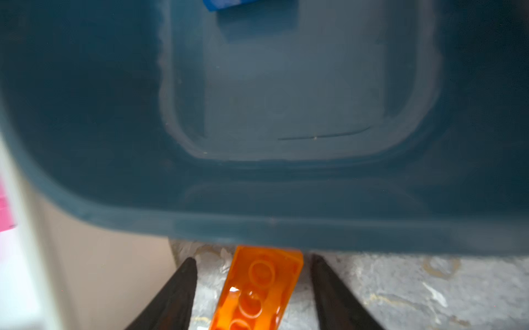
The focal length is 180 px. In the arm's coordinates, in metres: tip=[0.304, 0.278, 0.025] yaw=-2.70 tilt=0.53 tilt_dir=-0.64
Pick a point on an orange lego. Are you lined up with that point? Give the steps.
Orange lego: at (263, 274)
Where the gripper would land: (249, 267)
Gap right in the image ≈ 0.008 m
Gap up in the image ≈ 0.000 m
Image right, in the arm's axes = (cos(yaw), sin(yaw)) = (cos(-2.70), sin(-2.70)) = (-0.904, -0.427)
Image up, in the arm's axes = (-sin(yaw), cos(yaw)) = (0.427, -0.904)
Move = gap right × image right + gap up × image up = 0.008 × (-0.904, -0.427) + 0.000 × (0.427, -0.904) = (-0.007, -0.003) m
New position = tip + move = (0.304, 0.278) + (-0.007, -0.003) = (0.297, 0.275) m
Distance to move = √((-0.007)² + (-0.003)²) = 0.008 m
Lined up (within 0.02 m)? 0.008 < 0.02, so yes
